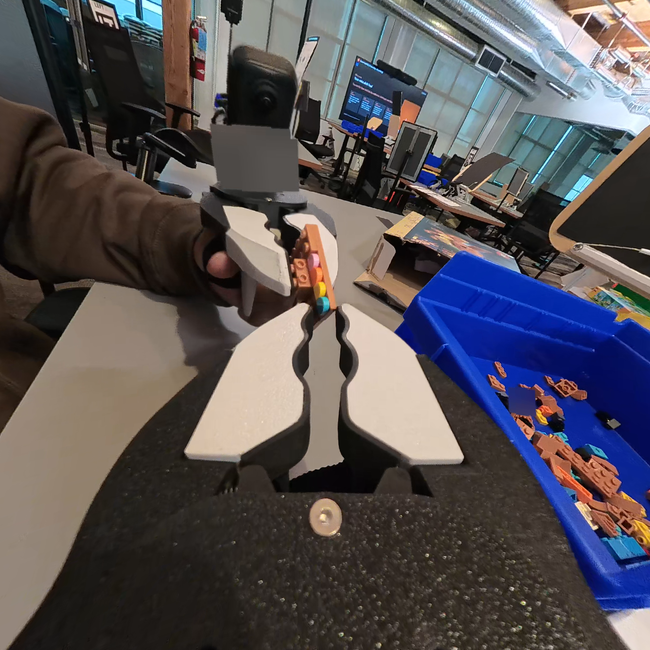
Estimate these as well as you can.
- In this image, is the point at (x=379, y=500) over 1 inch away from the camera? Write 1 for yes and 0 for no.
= 1
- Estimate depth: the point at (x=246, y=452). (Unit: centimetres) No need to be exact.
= 6
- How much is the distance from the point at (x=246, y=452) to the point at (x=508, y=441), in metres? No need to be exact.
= 0.06
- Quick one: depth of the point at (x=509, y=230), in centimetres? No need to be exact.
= 373
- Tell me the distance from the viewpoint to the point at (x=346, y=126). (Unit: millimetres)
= 4455
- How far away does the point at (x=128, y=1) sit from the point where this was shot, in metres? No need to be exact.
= 3.94
